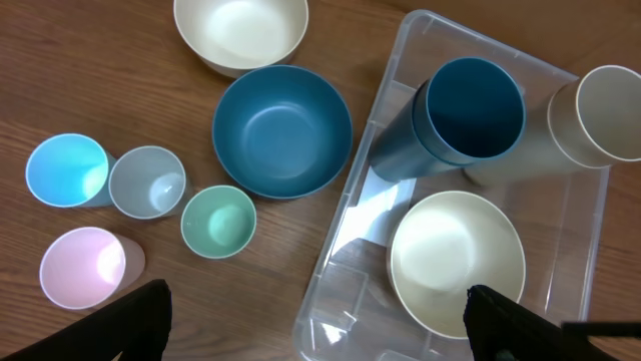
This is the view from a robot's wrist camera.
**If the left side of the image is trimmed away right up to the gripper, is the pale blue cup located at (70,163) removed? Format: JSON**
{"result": "yes"}

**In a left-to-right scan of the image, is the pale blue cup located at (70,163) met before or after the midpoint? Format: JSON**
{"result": "before"}

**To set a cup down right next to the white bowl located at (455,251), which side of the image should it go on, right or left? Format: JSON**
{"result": "right"}

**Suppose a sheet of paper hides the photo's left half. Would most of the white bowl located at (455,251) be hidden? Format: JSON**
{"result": "no"}

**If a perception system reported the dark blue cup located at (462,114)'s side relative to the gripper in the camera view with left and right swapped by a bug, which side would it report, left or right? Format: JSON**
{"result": "left"}

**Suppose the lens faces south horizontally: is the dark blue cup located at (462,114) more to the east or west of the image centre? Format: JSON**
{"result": "west"}

